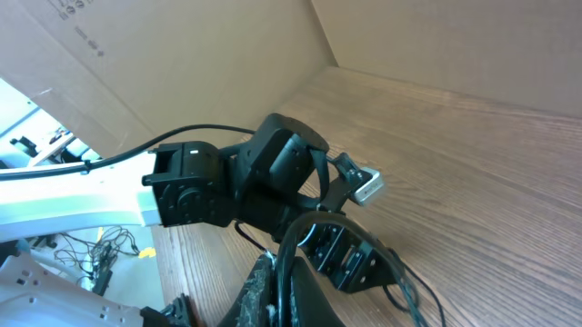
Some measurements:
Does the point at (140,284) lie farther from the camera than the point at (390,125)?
yes
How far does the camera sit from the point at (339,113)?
approx. 82.7 cm
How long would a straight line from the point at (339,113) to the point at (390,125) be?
approx. 17.3 cm
